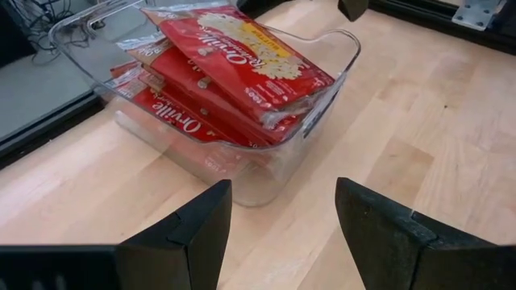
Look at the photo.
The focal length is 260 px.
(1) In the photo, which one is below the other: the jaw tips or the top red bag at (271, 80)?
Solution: the jaw tips
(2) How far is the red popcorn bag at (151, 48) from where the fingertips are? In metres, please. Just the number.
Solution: 0.194
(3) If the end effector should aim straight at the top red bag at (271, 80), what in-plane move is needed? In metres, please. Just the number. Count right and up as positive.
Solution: (-0.002, 0.034)
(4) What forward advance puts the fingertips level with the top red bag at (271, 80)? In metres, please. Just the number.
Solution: 0.117
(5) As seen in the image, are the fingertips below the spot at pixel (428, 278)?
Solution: no
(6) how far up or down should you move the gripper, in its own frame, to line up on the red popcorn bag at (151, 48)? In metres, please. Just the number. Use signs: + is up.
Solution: 0.059
